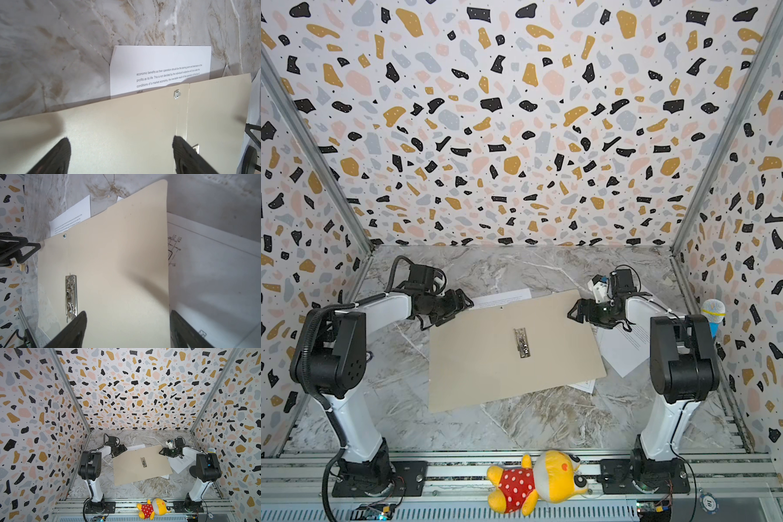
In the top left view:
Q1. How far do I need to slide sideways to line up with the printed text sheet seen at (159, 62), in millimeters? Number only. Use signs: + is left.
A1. -50

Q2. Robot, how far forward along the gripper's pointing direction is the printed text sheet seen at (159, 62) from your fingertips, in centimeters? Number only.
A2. 9.0

